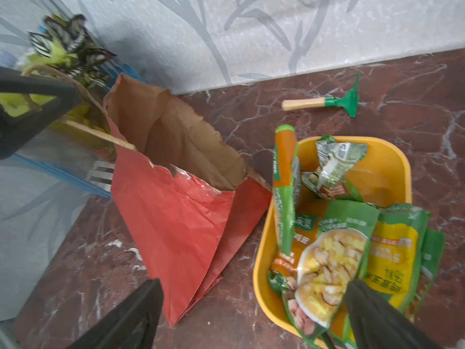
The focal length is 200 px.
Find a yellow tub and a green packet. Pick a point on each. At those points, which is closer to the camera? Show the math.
Yellow tub: at (379, 176), depth ≈ 30.1 cm
Green packet: at (327, 182), depth ≈ 26.3 cm
Depths: 26.3 < 30.1
Closer: green packet
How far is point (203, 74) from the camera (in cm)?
62.2
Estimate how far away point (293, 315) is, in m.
0.210
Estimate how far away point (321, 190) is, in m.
0.274
